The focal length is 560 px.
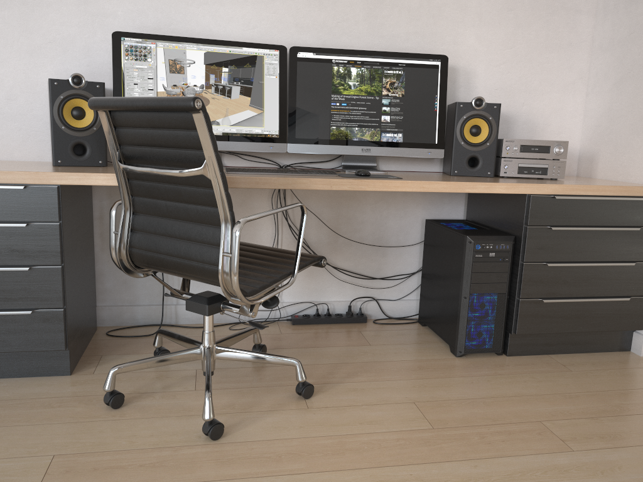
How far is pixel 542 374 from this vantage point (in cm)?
222

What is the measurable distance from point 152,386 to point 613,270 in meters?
1.93

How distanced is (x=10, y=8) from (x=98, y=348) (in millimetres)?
1439

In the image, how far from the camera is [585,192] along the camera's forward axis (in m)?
2.28

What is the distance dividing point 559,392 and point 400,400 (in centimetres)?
62

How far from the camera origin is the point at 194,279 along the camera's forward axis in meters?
1.76

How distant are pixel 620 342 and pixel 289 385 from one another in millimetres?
1530

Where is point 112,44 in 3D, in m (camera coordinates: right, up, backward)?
(-0.83, 0.79, -2.22)

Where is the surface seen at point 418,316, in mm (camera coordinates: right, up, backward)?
(501, -391, -2878)

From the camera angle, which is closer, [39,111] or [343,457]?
[343,457]

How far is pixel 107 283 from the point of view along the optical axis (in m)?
2.56

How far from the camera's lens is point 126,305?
258 centimetres

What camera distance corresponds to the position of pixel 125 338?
2.44m

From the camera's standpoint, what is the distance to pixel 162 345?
2.19 meters

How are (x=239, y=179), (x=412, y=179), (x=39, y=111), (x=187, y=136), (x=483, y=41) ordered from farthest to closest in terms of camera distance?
(x=483, y=41) → (x=39, y=111) → (x=412, y=179) → (x=239, y=179) → (x=187, y=136)

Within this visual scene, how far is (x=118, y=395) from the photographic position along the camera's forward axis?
1814 mm

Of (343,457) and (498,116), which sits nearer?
(343,457)

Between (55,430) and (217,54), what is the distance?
155 centimetres

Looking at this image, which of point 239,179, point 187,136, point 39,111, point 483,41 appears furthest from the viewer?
point 483,41

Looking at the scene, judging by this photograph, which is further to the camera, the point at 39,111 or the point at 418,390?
the point at 39,111

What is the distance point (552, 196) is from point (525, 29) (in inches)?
38.3

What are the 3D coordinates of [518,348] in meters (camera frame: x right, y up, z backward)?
(0.85, -0.46, -2.40)

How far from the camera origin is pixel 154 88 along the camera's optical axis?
2.28 meters
